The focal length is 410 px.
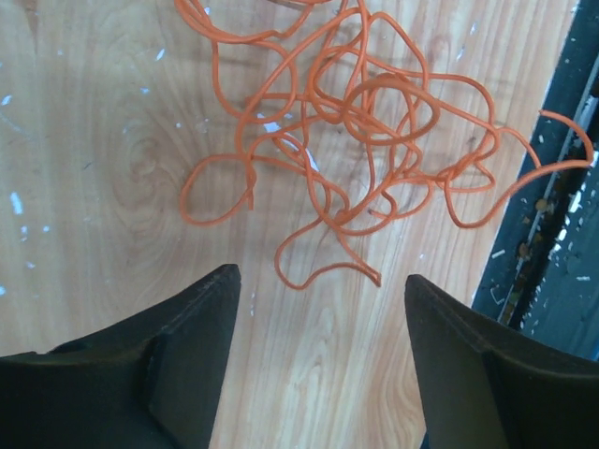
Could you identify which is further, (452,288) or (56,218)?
(452,288)

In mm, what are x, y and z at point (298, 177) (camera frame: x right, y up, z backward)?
(0, 20, -171)

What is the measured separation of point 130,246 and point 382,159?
0.369ft

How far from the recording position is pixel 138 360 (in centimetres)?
7.0

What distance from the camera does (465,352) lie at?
0.269ft

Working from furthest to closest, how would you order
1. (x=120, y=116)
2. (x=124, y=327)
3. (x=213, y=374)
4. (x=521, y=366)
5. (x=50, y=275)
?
(x=50, y=275) > (x=120, y=116) > (x=213, y=374) > (x=124, y=327) > (x=521, y=366)

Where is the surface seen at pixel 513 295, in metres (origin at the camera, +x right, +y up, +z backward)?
(0.128, -0.042, -0.234)

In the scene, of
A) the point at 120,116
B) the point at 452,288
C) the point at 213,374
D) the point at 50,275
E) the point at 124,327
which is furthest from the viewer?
the point at 452,288

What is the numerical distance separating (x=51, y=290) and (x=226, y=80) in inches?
4.51

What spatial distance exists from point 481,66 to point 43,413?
7.07 inches

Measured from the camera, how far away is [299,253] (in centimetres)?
18.6

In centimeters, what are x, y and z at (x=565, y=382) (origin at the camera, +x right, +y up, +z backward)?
(3.3, -2.0, -4.8)

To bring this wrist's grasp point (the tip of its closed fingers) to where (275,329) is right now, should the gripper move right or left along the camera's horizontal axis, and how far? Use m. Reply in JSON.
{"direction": "left", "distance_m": 0.020}

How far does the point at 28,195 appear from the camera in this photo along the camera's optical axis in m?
0.158

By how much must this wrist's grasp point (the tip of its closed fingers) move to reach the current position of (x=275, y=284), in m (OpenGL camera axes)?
(-0.019, -0.008, -0.042)

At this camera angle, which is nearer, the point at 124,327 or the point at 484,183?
the point at 124,327

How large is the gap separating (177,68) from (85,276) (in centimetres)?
9.4

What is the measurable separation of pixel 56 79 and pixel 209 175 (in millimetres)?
60

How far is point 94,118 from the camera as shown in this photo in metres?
0.151

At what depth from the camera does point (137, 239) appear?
0.172m

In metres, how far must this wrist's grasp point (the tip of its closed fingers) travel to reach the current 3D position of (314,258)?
0.039

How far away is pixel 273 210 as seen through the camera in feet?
0.576

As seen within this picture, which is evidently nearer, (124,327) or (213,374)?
(124,327)

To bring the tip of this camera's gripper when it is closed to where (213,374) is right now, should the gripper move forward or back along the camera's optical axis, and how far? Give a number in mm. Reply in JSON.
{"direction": "back", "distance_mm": 31}

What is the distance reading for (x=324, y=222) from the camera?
0.595 feet

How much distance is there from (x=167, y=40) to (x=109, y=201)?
0.214 ft

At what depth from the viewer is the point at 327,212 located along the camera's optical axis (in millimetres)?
180
